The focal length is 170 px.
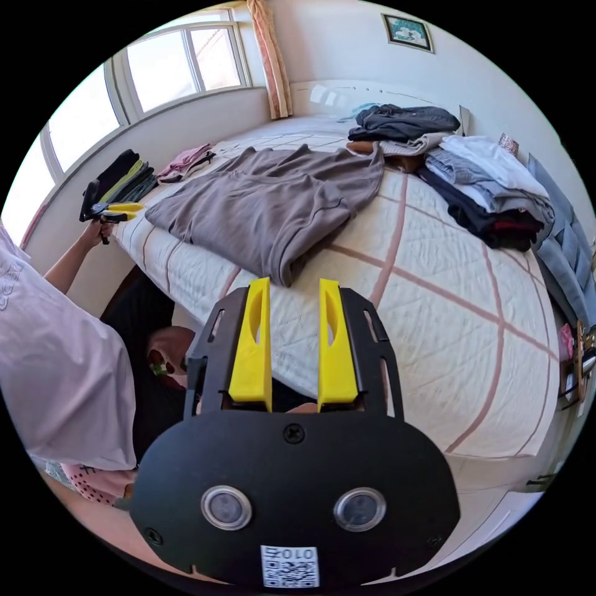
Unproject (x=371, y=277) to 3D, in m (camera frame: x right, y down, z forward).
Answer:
(0.082, -0.030, 0.186)

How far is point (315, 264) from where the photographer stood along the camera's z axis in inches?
8.14

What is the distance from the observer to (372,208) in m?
0.249

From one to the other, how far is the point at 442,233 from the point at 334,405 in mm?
311

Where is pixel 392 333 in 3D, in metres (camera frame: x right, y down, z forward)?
(0.091, 0.029, 0.155)

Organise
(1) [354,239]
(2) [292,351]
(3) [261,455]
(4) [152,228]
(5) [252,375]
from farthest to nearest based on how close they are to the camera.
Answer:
1. (4) [152,228]
2. (1) [354,239]
3. (2) [292,351]
4. (5) [252,375]
5. (3) [261,455]

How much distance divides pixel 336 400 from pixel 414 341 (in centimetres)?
13.1

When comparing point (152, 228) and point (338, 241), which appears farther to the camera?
point (152, 228)

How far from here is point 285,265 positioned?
0.184m

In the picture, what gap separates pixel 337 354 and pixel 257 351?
0.114 ft

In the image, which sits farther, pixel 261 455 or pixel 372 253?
pixel 372 253

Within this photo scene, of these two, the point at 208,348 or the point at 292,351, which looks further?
the point at 292,351

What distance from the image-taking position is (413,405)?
0.126 metres

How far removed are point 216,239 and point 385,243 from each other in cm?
23.7

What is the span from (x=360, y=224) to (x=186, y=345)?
62.7cm

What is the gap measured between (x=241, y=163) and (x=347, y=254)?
20.39 inches

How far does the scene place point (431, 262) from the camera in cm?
18.4

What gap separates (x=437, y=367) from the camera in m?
0.130

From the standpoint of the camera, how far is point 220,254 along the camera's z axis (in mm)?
235

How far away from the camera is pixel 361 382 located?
63 mm

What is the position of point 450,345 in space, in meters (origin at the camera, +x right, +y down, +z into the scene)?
(0.155, 0.042, 0.135)

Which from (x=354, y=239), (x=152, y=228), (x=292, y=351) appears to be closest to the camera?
(x=292, y=351)

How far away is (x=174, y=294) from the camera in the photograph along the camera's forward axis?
0.282 meters
